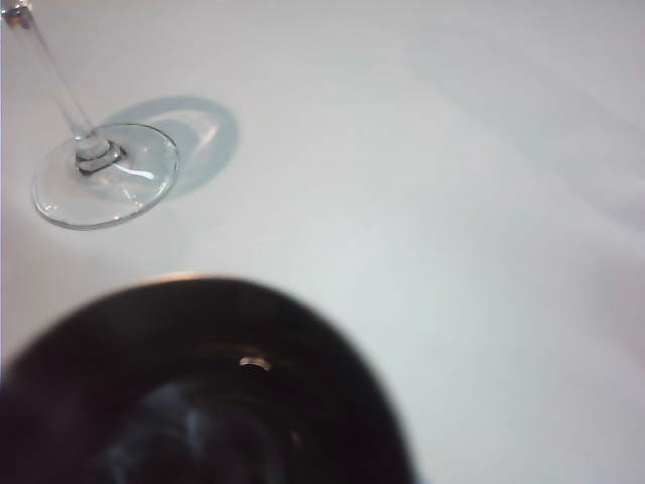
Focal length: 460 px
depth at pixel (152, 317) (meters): 0.19
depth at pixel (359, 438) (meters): 0.16
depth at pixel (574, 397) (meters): 0.16
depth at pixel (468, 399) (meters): 0.17
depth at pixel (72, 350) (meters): 0.18
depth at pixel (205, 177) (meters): 0.24
